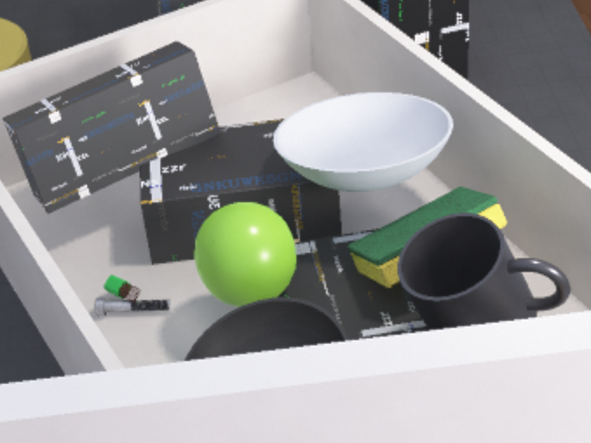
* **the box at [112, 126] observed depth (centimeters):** 112.4
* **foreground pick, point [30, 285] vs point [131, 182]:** point [30, 285]
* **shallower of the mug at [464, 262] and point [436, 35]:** mug at [464, 262]
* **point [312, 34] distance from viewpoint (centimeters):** 134.2
